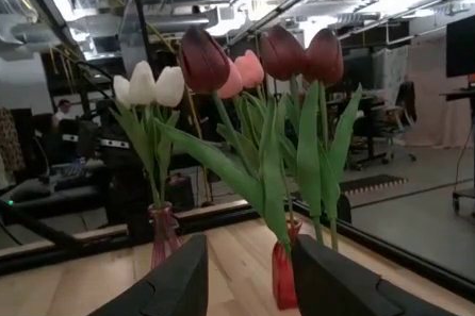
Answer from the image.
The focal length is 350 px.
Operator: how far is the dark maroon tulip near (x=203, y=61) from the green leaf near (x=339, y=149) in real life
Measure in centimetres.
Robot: about 11.9cm
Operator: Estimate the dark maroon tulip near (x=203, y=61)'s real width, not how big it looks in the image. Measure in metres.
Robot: about 0.041m
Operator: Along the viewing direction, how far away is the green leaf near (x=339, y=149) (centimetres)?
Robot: about 26.1cm
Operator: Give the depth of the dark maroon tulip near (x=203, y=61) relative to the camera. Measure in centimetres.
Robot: about 22.9cm
